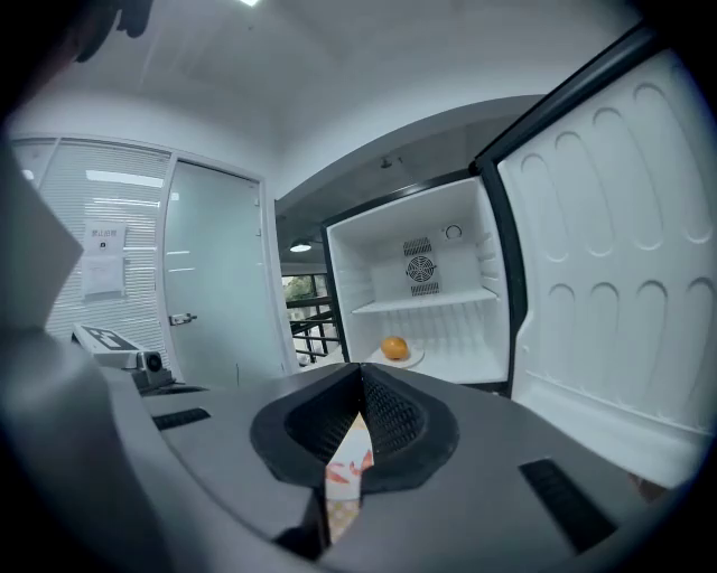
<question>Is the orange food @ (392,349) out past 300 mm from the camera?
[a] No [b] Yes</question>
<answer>b</answer>
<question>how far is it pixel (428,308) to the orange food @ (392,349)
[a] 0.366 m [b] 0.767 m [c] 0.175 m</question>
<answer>c</answer>
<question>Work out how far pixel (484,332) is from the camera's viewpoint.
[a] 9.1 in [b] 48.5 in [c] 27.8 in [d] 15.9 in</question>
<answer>d</answer>
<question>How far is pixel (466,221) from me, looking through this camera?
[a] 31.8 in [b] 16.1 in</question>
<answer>b</answer>
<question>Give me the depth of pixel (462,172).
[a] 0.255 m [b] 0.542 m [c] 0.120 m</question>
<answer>a</answer>
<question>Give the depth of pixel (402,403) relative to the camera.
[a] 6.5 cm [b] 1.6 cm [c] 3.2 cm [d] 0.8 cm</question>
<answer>a</answer>
